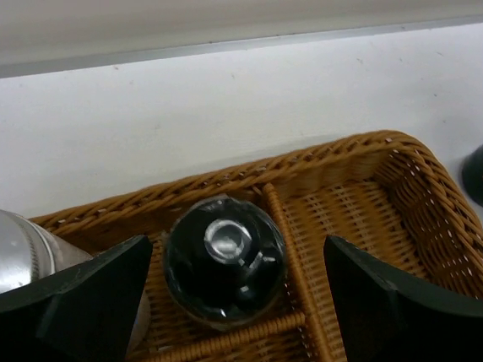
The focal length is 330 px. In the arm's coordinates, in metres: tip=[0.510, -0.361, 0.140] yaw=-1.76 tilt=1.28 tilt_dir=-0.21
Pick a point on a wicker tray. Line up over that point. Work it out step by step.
Wicker tray: at (373, 189)
Spot straight below the gripper: (235, 243)
Offset right in the image ~ 0.119 m
Offset up in the image ~ 0.080 m
Image right, in the arm's axes = (cos(yaw), sin(yaw)) = (cos(-1.76), sin(-1.76)) = (-0.188, -0.982)
Image up, in the arm's axes = (-sin(yaw), cos(yaw)) = (0.982, -0.188)
Move = offset right * image right + offset up * image up = 0.119 * (-0.188, -0.982) + 0.080 * (0.982, -0.188) = (0.056, -0.132) m
New position = tip + move = (0.510, -0.361) + (0.056, -0.132) = (0.566, -0.493) m
Distance to move = sqrt(0.056**2 + (-0.132)**2) = 0.143 m
Lined up already (within 0.02 m)? 0.143 >= 0.02, so no
